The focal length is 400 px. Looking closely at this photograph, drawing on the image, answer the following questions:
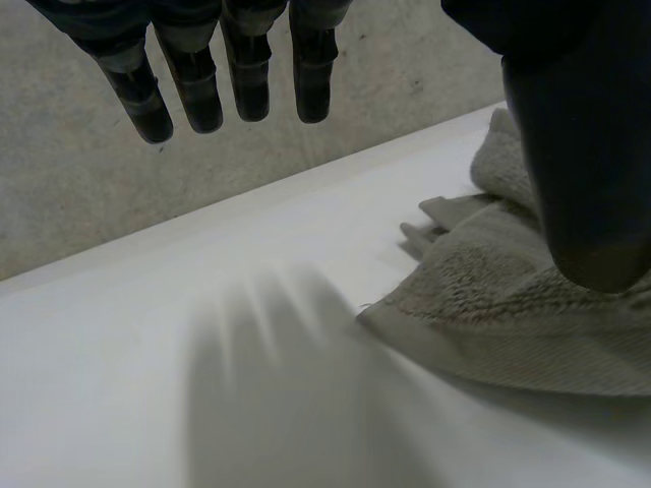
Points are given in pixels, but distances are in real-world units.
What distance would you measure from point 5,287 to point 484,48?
0.816m

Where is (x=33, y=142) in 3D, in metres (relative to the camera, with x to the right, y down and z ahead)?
(-0.389, -0.139, 0.525)

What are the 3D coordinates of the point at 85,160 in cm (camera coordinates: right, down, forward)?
(-33.4, -12.1, 55.0)

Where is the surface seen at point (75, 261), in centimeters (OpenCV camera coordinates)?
(-33.1, 1.9, 52.2)

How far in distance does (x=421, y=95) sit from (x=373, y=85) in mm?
91

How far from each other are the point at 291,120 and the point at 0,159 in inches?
15.58

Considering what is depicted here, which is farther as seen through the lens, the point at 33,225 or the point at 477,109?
the point at 477,109

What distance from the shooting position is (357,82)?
2.096ft

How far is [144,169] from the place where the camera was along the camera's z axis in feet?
1.891

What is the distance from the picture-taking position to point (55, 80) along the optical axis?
0.513 metres

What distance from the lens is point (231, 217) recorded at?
0.480m

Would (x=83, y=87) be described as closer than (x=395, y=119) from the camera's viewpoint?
Yes

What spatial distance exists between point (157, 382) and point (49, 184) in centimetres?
47.4

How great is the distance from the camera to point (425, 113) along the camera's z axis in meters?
0.691

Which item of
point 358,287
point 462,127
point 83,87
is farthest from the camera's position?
point 462,127

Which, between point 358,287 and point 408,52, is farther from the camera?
point 408,52

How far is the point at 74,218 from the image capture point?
56.5cm

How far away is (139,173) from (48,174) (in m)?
0.115

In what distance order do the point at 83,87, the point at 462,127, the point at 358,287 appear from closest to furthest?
1. the point at 358,287
2. the point at 83,87
3. the point at 462,127

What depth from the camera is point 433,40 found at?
2.160 feet

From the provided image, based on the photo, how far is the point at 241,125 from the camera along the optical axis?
1.974 feet

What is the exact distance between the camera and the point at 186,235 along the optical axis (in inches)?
18.01

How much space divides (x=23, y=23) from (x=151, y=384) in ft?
1.729
